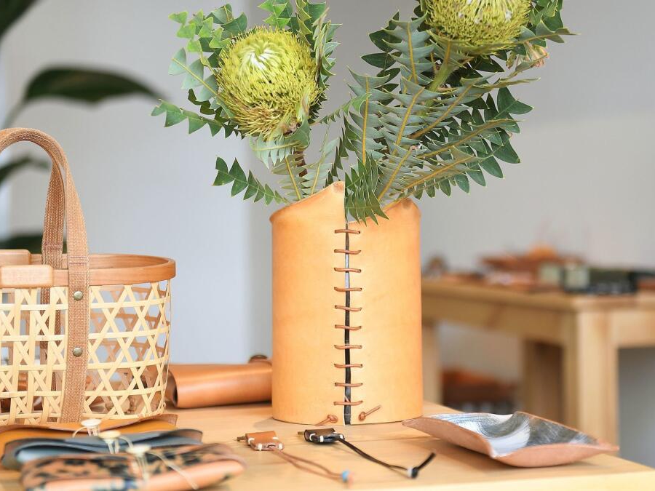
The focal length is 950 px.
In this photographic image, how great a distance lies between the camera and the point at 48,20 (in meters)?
3.62

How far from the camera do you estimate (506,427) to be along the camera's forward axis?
31.5 inches

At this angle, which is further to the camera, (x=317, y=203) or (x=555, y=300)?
(x=555, y=300)

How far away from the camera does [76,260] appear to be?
816 millimetres

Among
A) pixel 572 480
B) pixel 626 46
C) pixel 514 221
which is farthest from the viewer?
pixel 514 221

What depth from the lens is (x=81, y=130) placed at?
12.1ft

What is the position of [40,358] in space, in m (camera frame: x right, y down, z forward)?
(-0.25, 0.10, 0.85)

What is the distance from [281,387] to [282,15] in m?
0.35

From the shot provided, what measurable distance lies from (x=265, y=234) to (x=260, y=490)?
3140mm

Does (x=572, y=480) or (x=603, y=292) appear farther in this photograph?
(x=603, y=292)

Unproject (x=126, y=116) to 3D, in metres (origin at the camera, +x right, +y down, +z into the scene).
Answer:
(-0.79, -0.51, 3.74)

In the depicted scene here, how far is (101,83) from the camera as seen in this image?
233 cm

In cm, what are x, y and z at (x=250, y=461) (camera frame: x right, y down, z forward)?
(-6, 17, 75)

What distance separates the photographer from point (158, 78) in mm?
3760

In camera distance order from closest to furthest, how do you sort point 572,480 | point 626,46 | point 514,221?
1. point 572,480
2. point 626,46
3. point 514,221

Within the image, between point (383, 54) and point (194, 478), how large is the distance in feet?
1.40

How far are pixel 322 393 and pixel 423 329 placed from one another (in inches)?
81.1

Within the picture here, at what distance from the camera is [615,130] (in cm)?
275

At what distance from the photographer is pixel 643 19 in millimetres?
2629

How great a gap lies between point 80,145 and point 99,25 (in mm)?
472

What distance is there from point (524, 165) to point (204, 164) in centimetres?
134

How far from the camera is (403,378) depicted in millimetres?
910

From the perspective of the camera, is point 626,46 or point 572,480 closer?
point 572,480
